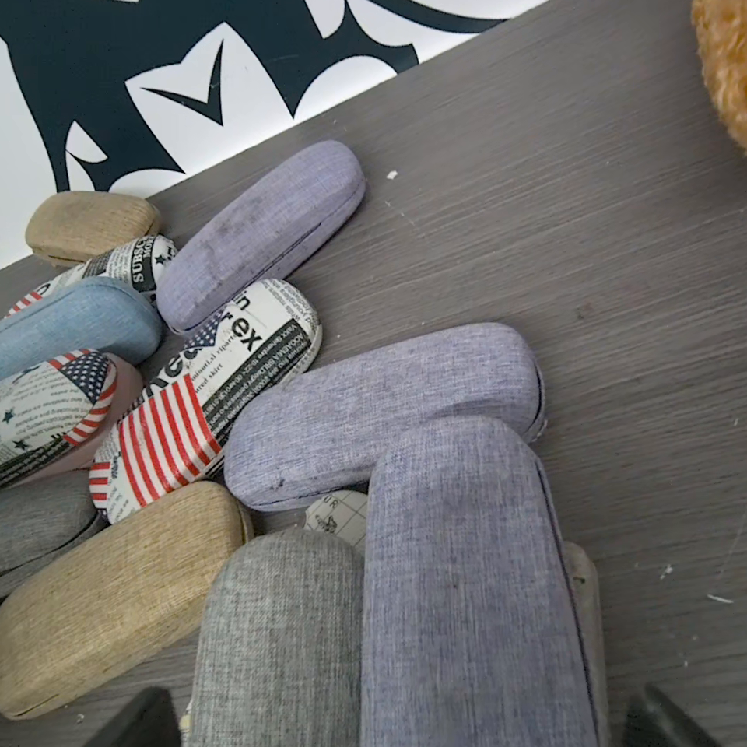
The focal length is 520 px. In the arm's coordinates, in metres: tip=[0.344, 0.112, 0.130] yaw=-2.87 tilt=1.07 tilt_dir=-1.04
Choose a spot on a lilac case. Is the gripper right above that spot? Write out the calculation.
Lilac case: pixel (473, 629)
Where the gripper would land: (492, 723)
Offset right in the picture ≈ -0.003 m
Offset up in the picture ≈ 0.022 m
Picture right, in the arm's axes = (cos(yaw), sin(yaw)) = (cos(-2.87), sin(-2.87)) = (-0.963, -0.268)
Picture up, in the arm's axes = (-sin(yaw), cos(yaw)) = (0.268, -0.963)
Move = offset right × picture right + offset up × picture up = -0.003 × (-0.963, -0.268) + 0.022 × (0.268, -0.963) = (0.009, -0.020) m
New position = tip + move = (0.344, 0.112) + (0.009, -0.020) = (0.353, 0.092) m
Distance to move = √(0.009² + (-0.020)²) = 0.022 m
Lined up (within 0.02 m)? 0.022 ≥ 0.02, so no
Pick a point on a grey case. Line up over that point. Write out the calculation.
Grey case: pixel (278, 710)
Where the gripper would land: (492, 723)
Offset right in the picture ≈ -0.064 m
Offset up in the picture ≈ 0.004 m
Picture right, in the arm's axes = (cos(yaw), sin(yaw)) = (cos(-2.87), sin(-2.87)) = (-0.963, -0.268)
Picture up, in the arm's axes = (-sin(yaw), cos(yaw)) = (0.268, -0.963)
Move = offset right × picture right + offset up × picture up = -0.064 × (-0.963, -0.268) + 0.004 × (0.268, -0.963) = (0.063, 0.013) m
New position = tip + move = (0.344, 0.112) + (0.063, 0.013) = (0.407, 0.125) m
Distance to move = √(0.063² + 0.013²) = 0.064 m
Lined up before moving (within 0.02 m)? 0.064 ≥ 0.02, so no
